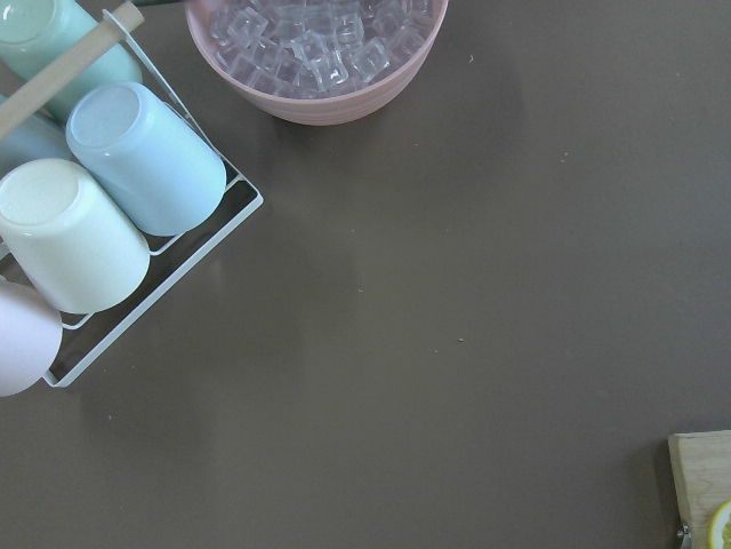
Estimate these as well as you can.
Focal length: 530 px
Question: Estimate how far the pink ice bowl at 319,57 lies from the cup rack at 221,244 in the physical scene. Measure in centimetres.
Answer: 17.1

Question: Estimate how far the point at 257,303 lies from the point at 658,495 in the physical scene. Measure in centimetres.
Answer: 33.8

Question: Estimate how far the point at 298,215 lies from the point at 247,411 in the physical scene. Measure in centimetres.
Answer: 16.5

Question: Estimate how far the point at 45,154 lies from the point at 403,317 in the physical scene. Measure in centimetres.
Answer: 28.3

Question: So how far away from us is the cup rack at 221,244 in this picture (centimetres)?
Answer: 45.0

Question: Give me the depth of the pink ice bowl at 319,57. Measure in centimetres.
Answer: 41.2

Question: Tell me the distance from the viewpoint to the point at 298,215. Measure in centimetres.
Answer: 45.3

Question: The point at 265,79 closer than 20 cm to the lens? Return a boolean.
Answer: false

